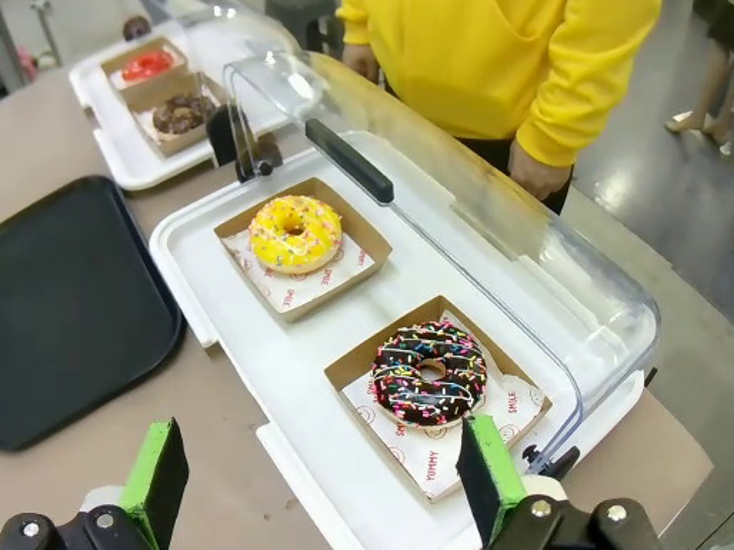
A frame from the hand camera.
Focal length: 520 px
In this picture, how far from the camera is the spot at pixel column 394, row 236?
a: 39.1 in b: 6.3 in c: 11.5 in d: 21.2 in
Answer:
d
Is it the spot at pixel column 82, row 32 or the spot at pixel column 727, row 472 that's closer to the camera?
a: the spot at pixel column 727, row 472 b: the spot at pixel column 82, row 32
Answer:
a
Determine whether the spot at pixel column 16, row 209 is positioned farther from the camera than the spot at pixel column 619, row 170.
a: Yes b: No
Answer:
b
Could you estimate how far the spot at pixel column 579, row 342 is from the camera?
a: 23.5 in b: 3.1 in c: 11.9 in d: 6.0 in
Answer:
c
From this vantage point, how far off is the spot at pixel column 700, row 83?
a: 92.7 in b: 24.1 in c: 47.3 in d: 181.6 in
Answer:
a
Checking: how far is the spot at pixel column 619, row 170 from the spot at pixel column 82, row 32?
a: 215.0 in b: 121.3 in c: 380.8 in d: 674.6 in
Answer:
b
